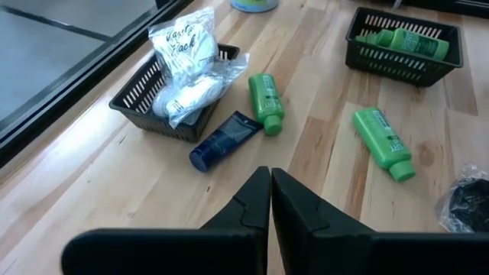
Operator: Moving a pointer rightward across the image, is the dark tube reached after the green bottle located at 391,153?
Robot: no
Operator: With x increasing rightward, is the step dx from the image centre to the basket located at 416,69 positive?
Robot: yes
Operator: To guide a person at the camera from the green bottle located at 391,153 to the dark tube, do I say go left or right?
Robot: left
